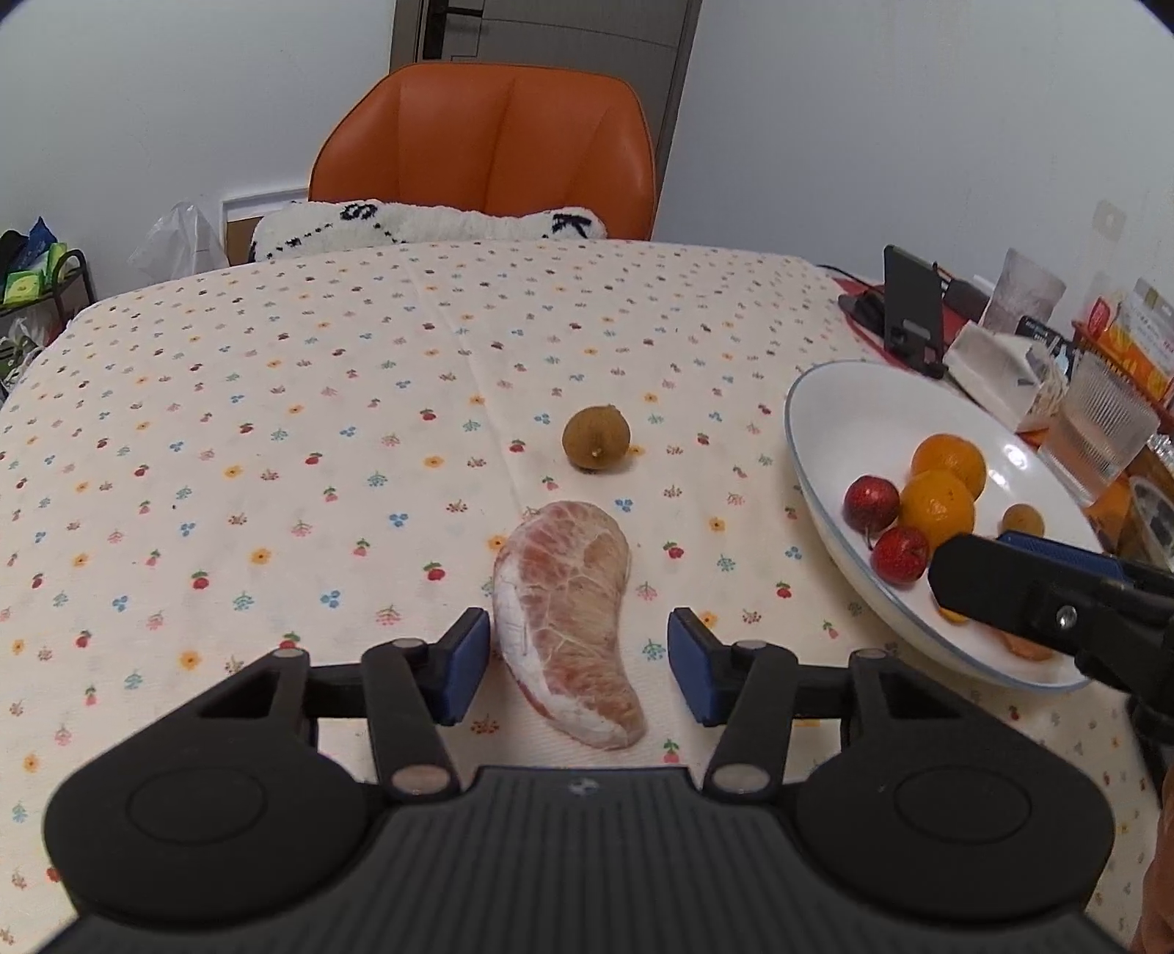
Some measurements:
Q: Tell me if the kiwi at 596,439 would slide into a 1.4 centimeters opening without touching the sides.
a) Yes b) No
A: b)
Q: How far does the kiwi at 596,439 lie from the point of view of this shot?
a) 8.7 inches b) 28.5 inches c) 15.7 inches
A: a)
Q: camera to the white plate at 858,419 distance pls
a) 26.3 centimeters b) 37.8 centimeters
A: a)
